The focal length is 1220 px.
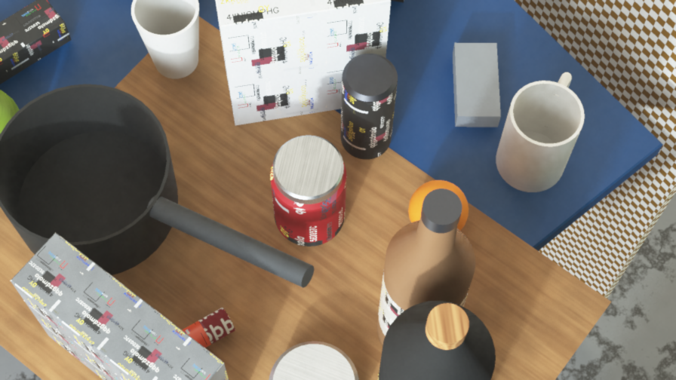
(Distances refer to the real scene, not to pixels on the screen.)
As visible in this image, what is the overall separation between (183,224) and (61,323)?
15.3 centimetres

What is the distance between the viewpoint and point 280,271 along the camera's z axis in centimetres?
109.2

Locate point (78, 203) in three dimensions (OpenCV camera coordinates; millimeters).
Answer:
(-265, 14, 1241)

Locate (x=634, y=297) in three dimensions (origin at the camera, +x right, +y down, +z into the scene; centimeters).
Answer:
(51.5, 18.7, 211.7)

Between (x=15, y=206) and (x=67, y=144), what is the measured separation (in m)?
0.089

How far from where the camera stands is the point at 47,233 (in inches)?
48.31

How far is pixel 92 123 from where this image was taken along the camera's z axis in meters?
1.258

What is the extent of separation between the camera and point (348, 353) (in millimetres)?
1183

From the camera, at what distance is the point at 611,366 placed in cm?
206.6

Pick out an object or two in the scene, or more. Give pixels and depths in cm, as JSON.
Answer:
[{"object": "mug", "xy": [543, 124], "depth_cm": 125.9}, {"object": "can", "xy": [367, 105], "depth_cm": 115.6}, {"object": "battery", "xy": [210, 328], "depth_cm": 116.5}, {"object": "jar", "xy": [308, 190], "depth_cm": 112.4}]

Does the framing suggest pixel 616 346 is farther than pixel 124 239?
Yes

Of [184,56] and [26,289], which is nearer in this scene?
[26,289]

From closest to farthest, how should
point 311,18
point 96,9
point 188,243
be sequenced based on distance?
point 311,18
point 188,243
point 96,9

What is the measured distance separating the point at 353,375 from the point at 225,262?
0.182 meters

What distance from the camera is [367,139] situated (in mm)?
1222

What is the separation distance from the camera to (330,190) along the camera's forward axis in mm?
1125

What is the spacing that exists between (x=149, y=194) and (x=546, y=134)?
1.367 feet

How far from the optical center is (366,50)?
1191 millimetres
